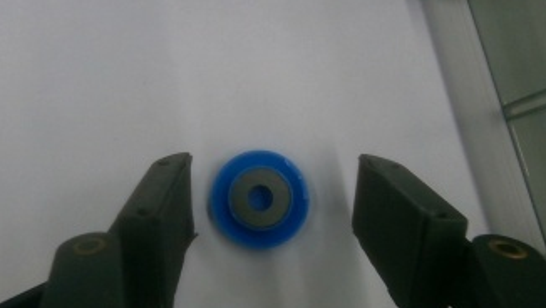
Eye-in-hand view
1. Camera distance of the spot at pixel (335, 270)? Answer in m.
0.116 m
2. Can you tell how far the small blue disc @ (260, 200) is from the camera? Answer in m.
0.109 m
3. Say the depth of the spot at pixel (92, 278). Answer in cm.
5.2 cm
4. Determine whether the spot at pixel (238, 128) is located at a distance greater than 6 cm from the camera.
yep
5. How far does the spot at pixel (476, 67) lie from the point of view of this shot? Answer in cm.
13.0 cm
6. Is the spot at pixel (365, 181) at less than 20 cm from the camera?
yep
